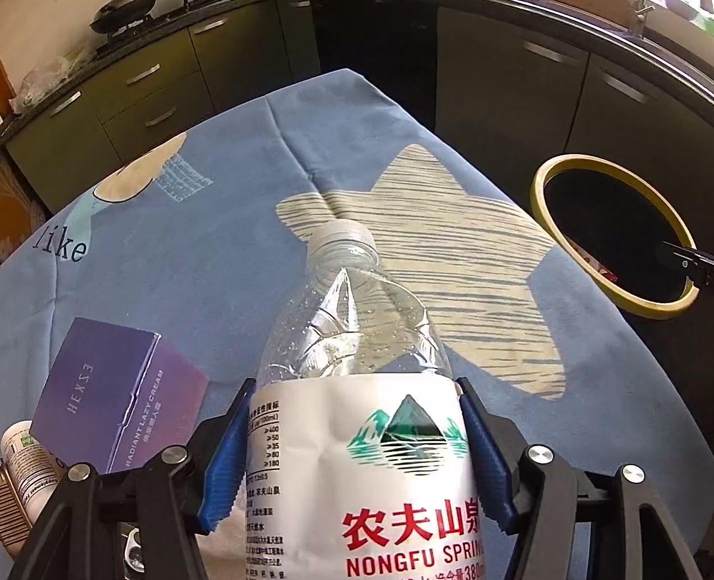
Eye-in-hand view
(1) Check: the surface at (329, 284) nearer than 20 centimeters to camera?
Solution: yes
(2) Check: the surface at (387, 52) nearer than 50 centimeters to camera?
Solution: no
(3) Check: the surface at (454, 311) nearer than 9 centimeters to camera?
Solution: no
